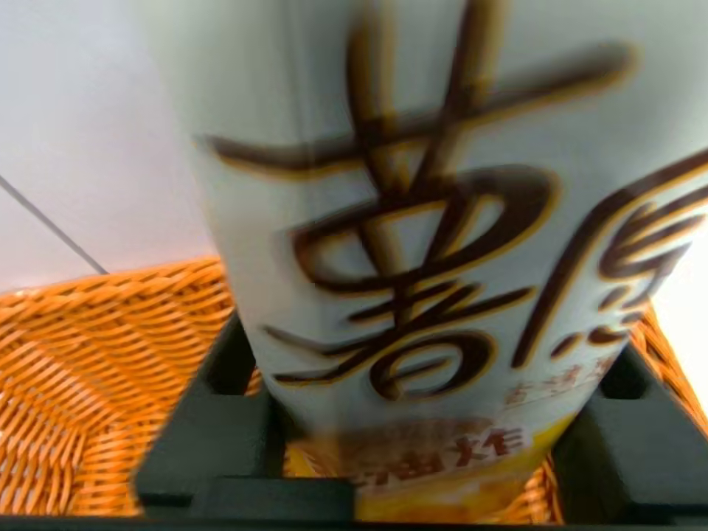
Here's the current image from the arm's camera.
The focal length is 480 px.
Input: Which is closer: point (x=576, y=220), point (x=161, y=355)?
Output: point (x=576, y=220)
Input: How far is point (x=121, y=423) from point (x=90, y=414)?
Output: Best guess: 16 millimeters.
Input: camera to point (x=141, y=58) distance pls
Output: I'd estimate 147 millimeters.
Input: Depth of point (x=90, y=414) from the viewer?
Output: Roughly 252 millimeters.
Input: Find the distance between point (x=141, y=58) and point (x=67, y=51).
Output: The distance is about 21 millimeters.
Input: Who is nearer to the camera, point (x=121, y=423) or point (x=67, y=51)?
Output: Point (x=67, y=51), I think.
